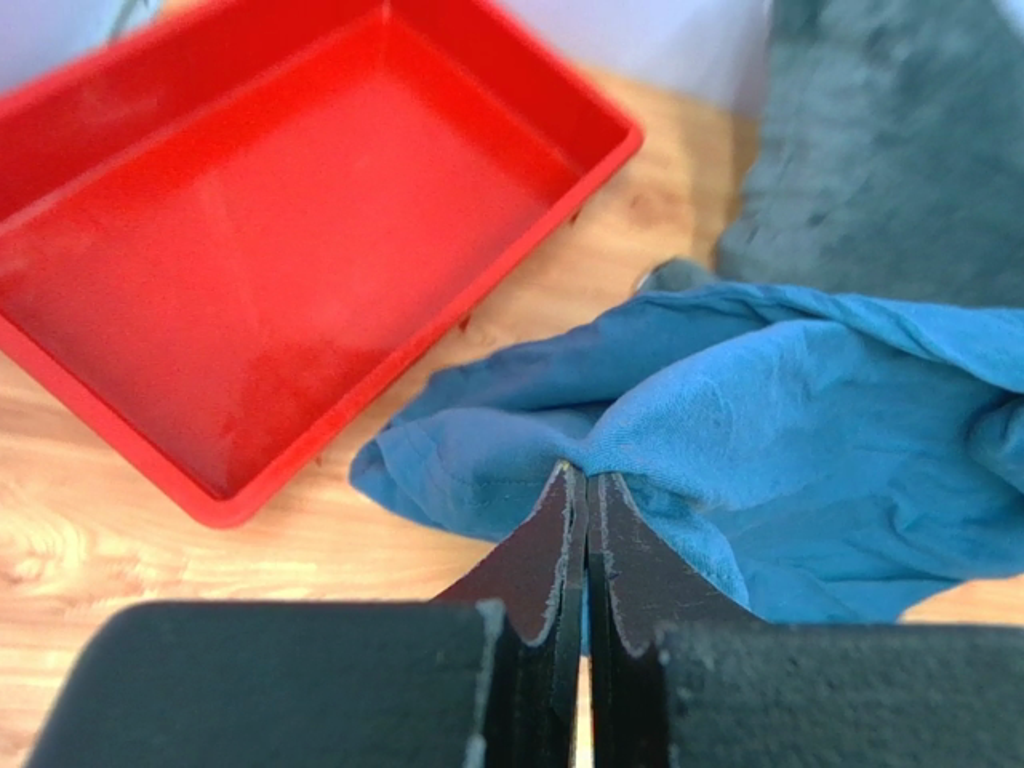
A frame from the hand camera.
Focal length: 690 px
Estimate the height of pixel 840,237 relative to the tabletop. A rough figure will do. 13 centimetres
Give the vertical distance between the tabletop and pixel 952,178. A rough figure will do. 18 centimetres
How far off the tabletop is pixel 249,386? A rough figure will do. 0 centimetres
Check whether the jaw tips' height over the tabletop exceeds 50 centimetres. No
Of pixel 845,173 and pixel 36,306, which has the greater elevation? Pixel 845,173
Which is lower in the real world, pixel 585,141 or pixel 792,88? Pixel 585,141
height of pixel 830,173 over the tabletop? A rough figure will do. 14 centimetres
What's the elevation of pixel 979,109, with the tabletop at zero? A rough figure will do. 20 centimetres
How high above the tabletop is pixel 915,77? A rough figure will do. 20 centimetres
